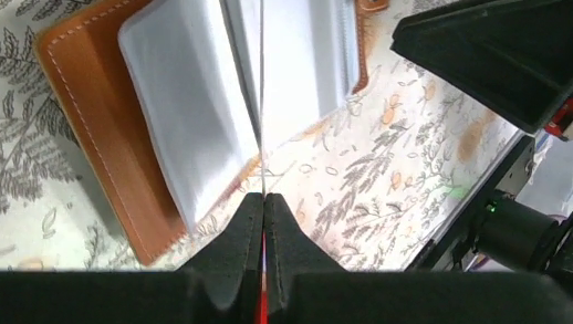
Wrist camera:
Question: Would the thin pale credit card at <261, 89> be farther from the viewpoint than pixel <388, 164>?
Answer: no

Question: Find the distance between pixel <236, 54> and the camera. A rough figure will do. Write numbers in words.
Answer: nineteen centimetres

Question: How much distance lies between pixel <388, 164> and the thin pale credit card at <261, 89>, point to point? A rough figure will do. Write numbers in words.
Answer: sixteen centimetres

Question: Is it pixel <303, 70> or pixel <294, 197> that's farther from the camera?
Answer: pixel <294, 197>

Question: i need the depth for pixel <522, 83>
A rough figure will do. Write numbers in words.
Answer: twenty-two centimetres

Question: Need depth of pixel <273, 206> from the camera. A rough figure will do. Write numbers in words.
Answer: thirteen centimetres

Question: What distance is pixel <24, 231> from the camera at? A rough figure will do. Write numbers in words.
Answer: seventeen centimetres

